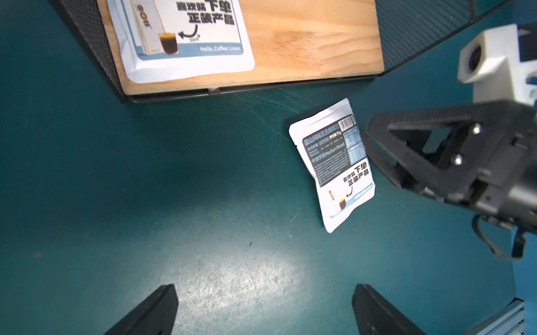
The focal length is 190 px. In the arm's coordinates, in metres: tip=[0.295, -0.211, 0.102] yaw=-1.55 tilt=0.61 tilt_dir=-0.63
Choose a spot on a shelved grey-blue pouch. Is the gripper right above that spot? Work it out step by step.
Shelved grey-blue pouch: at (186, 37)
Where the gripper would land: (229, 232)
Error right in the picture ≈ -0.038 m
Error up in the picture ≈ 0.149 m
Picture right, in the arm's axes = (cos(yaw), sin(yaw)) = (cos(-1.55), sin(-1.55)) = (0.021, -1.000)
Picture up, in the arm's axes = (-sin(yaw), cos(yaw)) = (1.000, 0.021)
Move = error right × picture right + error up × picture up = -0.038 × (0.021, -1.000) + 0.149 × (1.000, 0.021) = (0.148, 0.041) m
New position = tip + move = (0.295, -0.211) + (0.148, 0.041) = (0.443, -0.170) m
Length of the move = √(0.148² + 0.041²) = 0.154 m
Lined up (within 0.02 m)? 0.154 ≥ 0.02, so no
